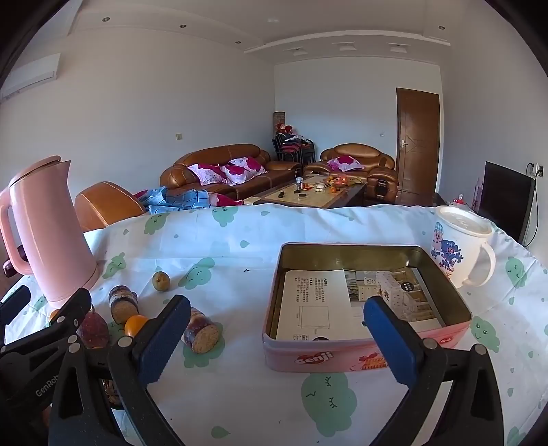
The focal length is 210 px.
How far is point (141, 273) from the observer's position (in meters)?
0.293

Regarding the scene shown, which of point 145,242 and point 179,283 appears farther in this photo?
point 145,242

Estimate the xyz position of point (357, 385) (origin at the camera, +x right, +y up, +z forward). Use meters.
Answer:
(0.070, -0.128, 0.138)

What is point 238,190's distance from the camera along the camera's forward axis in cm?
228.8

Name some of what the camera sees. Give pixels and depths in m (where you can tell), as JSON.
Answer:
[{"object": "pink tin", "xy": [325, 357], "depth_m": 0.143}, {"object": "white lidded mug", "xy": [459, 247]}, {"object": "cloth-covered table", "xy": [239, 240], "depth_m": 0.324}]

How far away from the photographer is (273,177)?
9.360 feet

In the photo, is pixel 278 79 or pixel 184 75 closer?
pixel 184 75

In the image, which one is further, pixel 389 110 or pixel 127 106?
pixel 389 110

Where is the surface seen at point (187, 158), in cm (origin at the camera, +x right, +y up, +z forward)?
(-116.8, 101.7, 245.9)

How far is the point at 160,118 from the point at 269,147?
252.3 centimetres

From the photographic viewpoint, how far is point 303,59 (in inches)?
130.89

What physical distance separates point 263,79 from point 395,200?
356.2cm

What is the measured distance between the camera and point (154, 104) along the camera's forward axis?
6.483ft

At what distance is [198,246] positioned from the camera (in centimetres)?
32.3

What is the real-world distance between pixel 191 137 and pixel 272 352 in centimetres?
315.9

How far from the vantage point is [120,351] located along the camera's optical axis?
5.2 centimetres

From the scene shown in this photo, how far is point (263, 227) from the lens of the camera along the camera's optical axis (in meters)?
0.327

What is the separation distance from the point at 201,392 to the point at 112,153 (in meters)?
2.613
